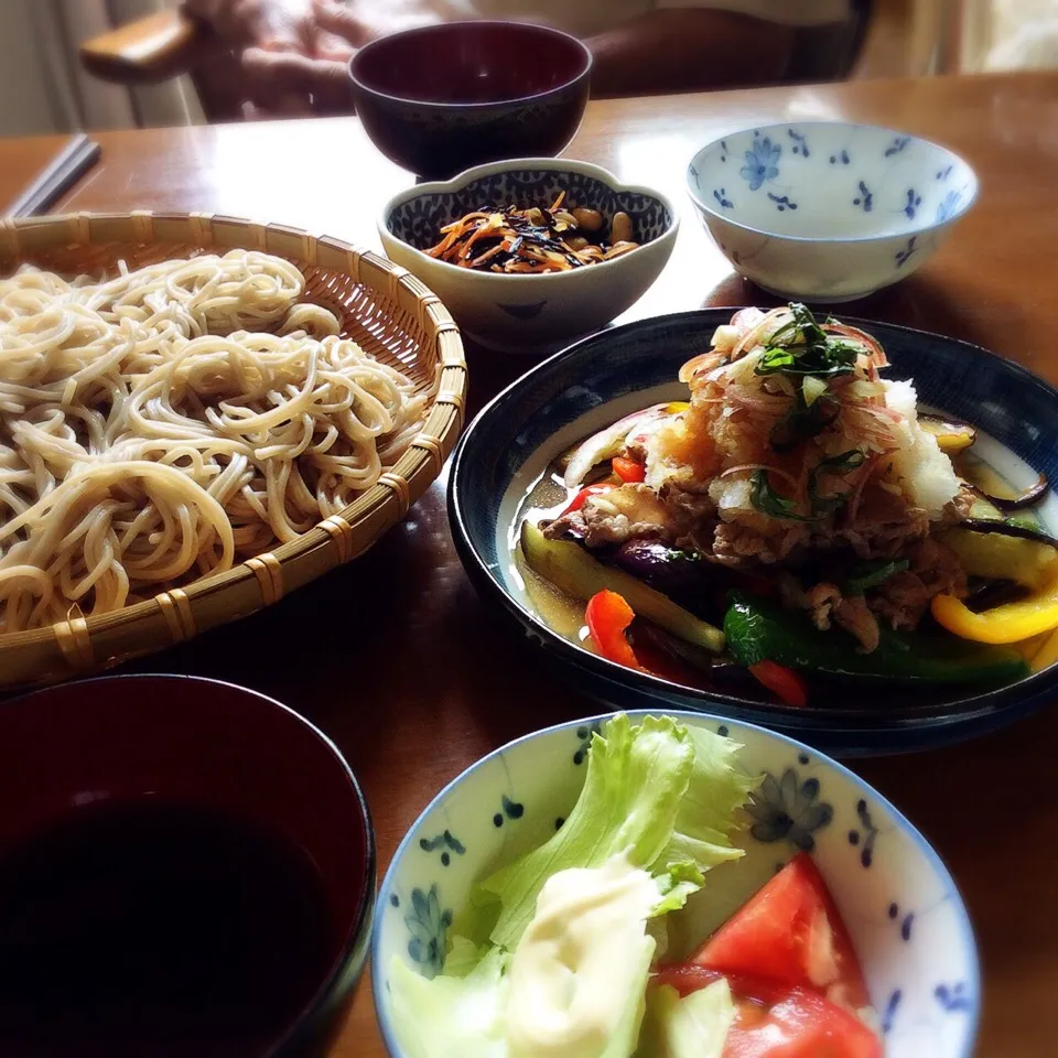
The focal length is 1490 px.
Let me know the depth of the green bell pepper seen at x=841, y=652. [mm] 480 mm
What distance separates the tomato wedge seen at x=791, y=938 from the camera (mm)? 383 mm
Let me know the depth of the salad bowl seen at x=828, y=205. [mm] 681 mm
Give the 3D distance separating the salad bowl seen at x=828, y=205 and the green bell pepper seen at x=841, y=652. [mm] 278 mm
